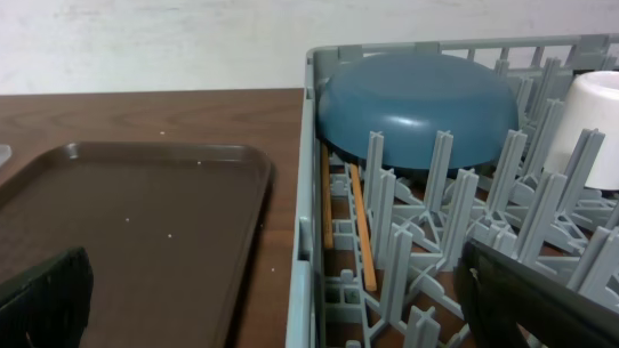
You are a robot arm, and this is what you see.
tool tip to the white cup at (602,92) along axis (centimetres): 21
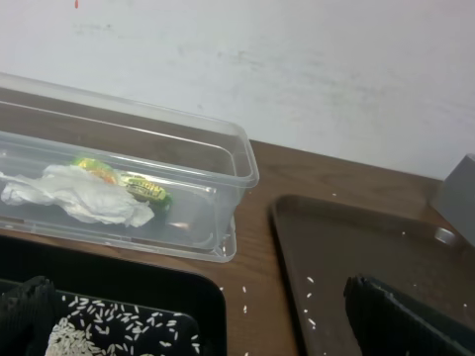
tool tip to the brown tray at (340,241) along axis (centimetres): 26
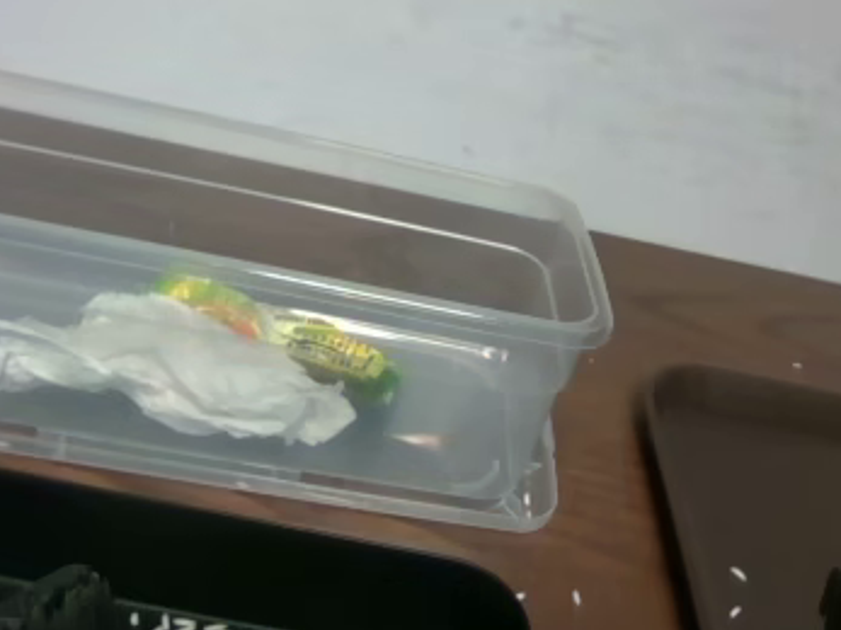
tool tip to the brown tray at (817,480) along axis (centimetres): 26
